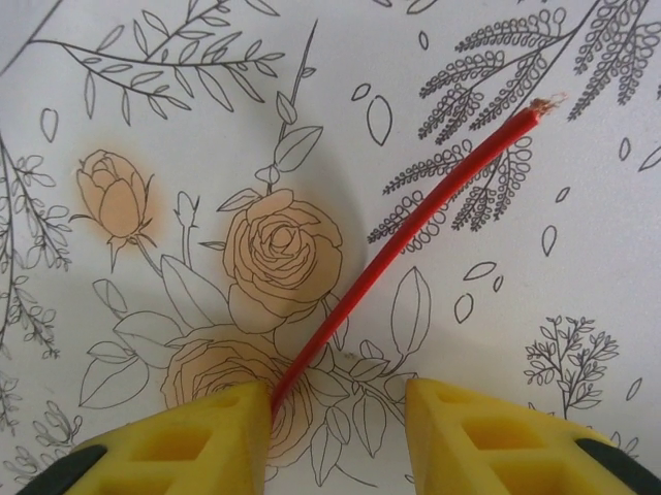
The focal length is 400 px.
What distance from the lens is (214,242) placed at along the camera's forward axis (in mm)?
88

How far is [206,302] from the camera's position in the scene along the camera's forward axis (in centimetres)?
9.3

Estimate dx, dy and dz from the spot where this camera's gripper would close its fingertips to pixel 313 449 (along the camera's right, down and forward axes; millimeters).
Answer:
(-6, 15, 7)

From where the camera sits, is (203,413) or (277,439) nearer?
(203,413)

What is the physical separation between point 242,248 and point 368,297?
0.029 m

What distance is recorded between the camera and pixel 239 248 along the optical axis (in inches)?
3.46

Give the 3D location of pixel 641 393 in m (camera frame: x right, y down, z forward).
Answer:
(0.066, 0.031, 0.085)

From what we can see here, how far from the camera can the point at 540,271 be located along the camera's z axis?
80 mm

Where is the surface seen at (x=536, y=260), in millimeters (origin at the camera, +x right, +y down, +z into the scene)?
(40, 3, 80)

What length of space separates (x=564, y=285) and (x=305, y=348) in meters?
0.056

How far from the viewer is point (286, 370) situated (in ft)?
0.311

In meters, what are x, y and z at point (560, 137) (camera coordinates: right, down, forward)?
(0.041, -0.020, 0.073)

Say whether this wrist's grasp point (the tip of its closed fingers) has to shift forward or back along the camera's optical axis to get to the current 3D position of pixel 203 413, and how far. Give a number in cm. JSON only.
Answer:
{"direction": "back", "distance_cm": 1.8}

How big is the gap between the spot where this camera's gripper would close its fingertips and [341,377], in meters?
0.005

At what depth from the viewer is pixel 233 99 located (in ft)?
0.259

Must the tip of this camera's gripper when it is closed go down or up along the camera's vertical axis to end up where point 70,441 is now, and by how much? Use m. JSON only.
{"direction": "down", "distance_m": 0.019}

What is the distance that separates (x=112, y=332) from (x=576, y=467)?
9.9cm

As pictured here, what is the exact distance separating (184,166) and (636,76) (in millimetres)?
86

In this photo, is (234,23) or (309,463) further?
(309,463)

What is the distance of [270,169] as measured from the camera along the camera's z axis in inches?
3.23

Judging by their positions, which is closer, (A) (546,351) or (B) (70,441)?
(A) (546,351)

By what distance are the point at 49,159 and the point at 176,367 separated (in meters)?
0.056

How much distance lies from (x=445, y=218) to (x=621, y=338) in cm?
4.4

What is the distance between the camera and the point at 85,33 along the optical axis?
79 mm

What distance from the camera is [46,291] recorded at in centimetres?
9.8
